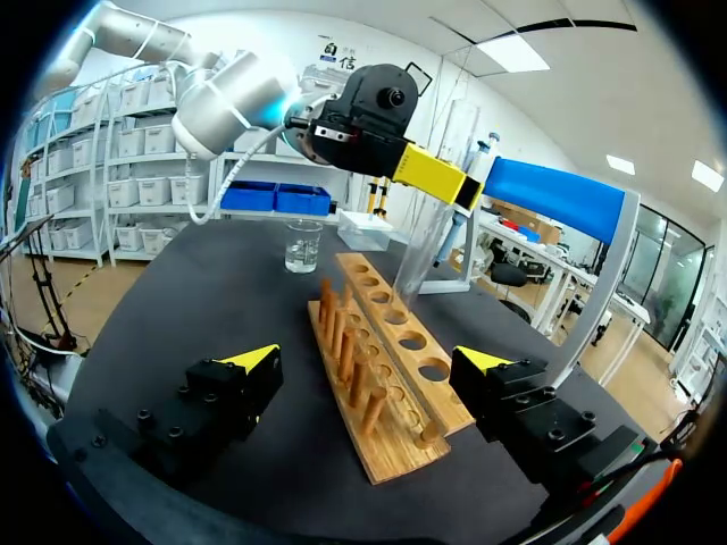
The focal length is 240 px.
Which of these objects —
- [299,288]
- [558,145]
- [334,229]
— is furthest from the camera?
[558,145]

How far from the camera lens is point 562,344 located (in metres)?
0.174

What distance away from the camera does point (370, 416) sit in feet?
0.480

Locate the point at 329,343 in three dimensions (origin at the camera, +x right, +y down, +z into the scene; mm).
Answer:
(-42, 85, 250)

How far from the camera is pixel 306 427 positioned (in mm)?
163

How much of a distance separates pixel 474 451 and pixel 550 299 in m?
1.737

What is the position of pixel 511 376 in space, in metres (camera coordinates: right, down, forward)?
(0.049, 0.038, 0.064)

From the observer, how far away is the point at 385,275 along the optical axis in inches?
18.66

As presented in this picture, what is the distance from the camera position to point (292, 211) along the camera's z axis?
5.523 ft

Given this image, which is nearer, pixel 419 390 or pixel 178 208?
pixel 419 390

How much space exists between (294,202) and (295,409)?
1.654 m

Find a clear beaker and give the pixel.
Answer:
(303,245)

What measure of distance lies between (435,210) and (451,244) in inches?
7.94

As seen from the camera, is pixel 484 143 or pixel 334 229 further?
pixel 334 229

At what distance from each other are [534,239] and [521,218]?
1.132 meters

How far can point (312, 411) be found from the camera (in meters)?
0.180

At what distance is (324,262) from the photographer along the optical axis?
474 millimetres

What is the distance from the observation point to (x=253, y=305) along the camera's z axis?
300 millimetres
